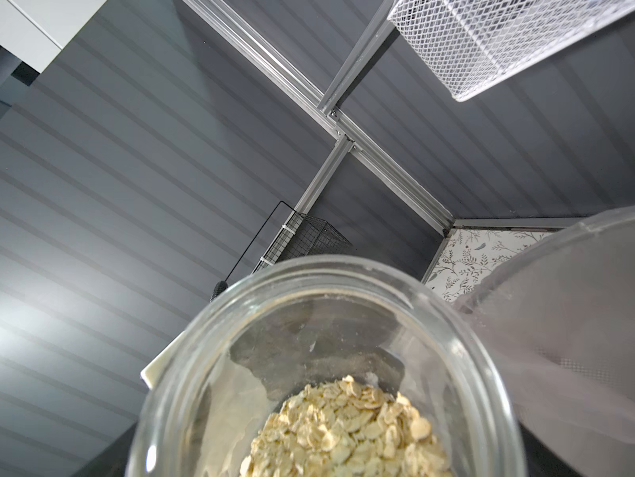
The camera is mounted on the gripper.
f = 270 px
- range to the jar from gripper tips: 1.6 inches
